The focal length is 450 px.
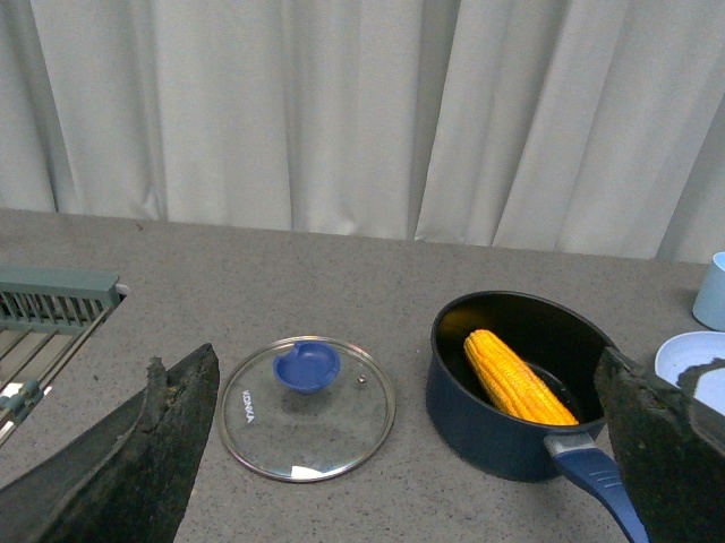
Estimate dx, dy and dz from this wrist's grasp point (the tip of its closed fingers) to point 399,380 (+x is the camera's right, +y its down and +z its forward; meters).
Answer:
(0.029, 0.089, 0.376)

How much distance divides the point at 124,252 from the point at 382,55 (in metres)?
0.46

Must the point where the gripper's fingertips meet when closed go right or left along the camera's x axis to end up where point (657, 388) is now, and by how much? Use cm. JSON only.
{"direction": "right", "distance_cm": 4.4}

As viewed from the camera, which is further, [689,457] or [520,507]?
[520,507]

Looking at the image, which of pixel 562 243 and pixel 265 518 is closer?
pixel 265 518

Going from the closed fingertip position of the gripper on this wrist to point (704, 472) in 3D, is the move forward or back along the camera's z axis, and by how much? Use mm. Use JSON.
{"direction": "back", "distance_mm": 31}

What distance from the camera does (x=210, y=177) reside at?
691 mm

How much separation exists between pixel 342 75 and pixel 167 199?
1.131 feet

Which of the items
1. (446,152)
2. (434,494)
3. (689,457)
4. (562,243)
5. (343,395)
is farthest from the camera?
(562,243)

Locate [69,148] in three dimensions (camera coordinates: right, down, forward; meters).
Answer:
(-0.438, -0.195, 0.671)

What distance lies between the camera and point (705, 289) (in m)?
0.58

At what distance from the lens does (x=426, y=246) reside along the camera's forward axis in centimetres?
71.9

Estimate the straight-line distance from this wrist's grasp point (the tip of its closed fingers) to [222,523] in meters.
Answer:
0.32

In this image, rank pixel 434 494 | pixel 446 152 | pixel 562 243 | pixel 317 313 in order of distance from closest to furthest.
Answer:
1. pixel 434 494
2. pixel 317 313
3. pixel 446 152
4. pixel 562 243

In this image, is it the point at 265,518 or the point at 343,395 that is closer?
the point at 265,518

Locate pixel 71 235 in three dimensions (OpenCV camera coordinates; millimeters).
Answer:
(-446, -66, 689)

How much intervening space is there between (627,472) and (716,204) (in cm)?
78.0

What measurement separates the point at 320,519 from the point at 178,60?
58.2cm

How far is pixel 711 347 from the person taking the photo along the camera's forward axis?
0.53 metres

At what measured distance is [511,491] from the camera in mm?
379

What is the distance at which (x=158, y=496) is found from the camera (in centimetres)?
7.5

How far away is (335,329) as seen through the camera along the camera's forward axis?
54.0 cm

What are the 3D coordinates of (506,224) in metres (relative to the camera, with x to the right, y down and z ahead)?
(0.225, -0.085, 0.702)

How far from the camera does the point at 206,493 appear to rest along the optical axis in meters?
0.36

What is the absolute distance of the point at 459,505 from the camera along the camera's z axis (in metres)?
0.37

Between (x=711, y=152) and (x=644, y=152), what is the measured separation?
10.6cm

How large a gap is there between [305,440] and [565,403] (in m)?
0.26
